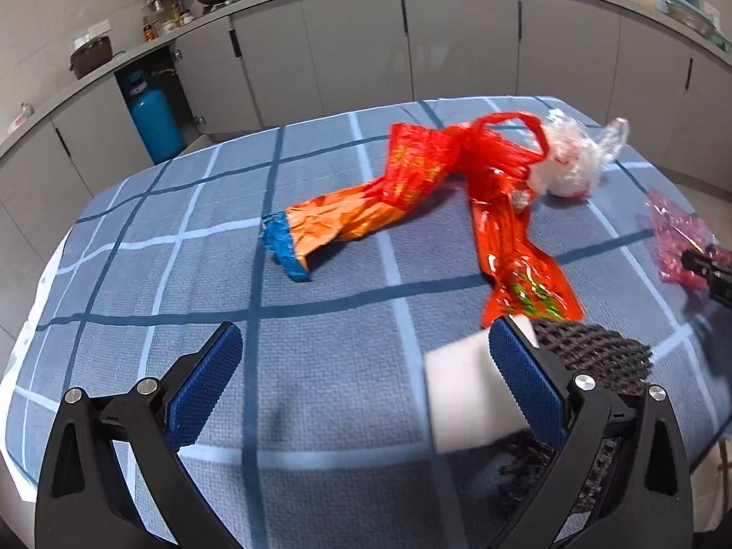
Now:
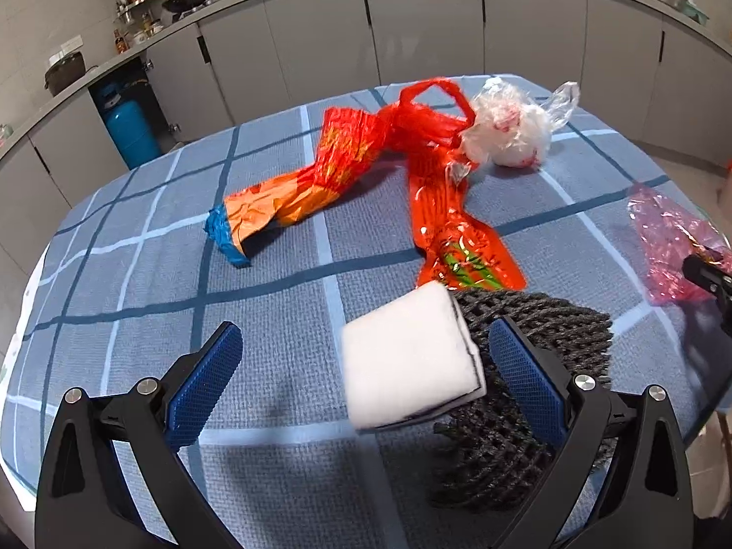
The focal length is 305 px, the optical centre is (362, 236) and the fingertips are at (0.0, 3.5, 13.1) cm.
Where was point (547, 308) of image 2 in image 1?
[603, 339]
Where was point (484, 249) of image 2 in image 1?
[547, 280]
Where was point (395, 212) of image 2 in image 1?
[459, 236]
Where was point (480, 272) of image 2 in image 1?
[543, 302]
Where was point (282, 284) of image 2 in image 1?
[348, 302]
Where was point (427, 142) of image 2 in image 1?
[493, 168]
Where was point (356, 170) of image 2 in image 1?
[425, 191]
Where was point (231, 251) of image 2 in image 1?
[292, 265]
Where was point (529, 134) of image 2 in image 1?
[585, 168]
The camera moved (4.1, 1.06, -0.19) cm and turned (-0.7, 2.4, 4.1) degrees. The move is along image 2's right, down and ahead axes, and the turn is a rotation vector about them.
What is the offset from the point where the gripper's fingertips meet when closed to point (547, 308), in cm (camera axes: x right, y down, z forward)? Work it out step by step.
In image 1: (603, 339)
Lens distortion: too large to triangulate
Depth by eye ≈ 13.7 cm
Right of the camera ≈ 9.8 cm
Down from the camera ≈ 3.8 cm
Offset = (right, down, depth) - fingertips = (9.8, 3.8, 13.7) - (0.0, 3.5, 13.1) = (9.8, 0.3, 0.6) cm
Between the fingers? no
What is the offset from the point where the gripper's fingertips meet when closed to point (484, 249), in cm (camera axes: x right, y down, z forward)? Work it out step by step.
In image 1: (547, 280)
Lens distortion: too large to triangulate
Depth by eye ≈ 18.2 cm
Right of the camera ≈ 7.7 cm
Down from the camera ≈ 0.9 cm
Offset = (right, down, depth) - fingertips = (7.7, 0.9, 18.2) - (0.0, 3.5, 13.1) = (7.7, -2.6, 5.1) cm
Between the fingers? no
